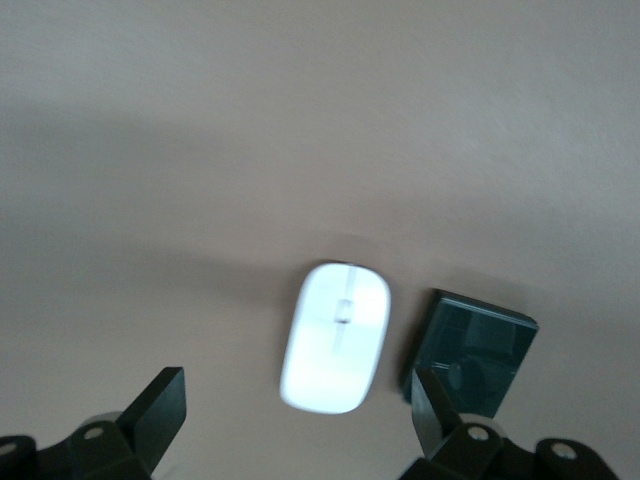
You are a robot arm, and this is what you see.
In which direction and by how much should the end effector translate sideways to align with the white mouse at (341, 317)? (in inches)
Right 0.8 in
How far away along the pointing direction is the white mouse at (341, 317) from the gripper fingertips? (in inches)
Approx. 3.0 in
